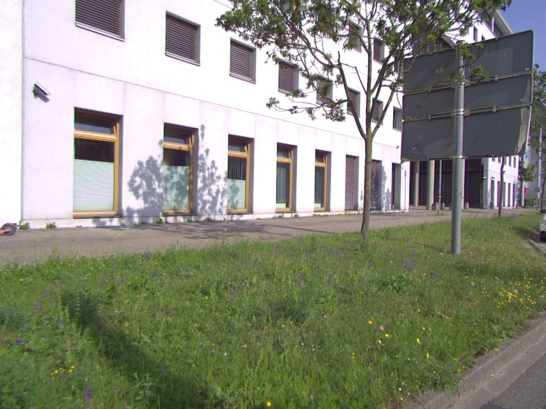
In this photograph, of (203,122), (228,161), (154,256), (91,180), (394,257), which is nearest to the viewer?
(154,256)

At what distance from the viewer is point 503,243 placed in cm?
1071

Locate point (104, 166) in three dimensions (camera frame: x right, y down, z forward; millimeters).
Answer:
(-4989, -1098, 11063)

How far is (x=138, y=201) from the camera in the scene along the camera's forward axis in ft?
37.7

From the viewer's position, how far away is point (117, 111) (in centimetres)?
1092

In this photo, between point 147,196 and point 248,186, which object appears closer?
point 147,196

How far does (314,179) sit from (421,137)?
8.73 meters

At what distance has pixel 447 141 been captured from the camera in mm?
8951

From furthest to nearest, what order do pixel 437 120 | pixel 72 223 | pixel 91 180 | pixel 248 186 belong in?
pixel 248 186
pixel 91 180
pixel 72 223
pixel 437 120

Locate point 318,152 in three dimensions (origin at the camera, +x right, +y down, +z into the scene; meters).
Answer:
(2.31, -2.58, 19.18)

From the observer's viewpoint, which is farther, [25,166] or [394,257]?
[25,166]

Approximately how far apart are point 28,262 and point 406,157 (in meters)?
8.28

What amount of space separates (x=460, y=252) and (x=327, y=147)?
11.0m

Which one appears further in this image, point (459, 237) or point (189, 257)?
point (459, 237)

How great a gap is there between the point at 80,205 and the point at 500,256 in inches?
416

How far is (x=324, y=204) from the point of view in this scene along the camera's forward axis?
19129 millimetres

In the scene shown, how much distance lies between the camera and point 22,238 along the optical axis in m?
7.67

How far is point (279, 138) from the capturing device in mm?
16041

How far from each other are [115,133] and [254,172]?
18.2ft

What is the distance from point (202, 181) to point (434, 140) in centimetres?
762

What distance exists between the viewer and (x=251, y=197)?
15.1m

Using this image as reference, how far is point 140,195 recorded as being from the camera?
37.9 ft

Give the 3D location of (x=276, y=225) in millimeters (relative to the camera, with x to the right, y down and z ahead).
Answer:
(108, 657, 12171)
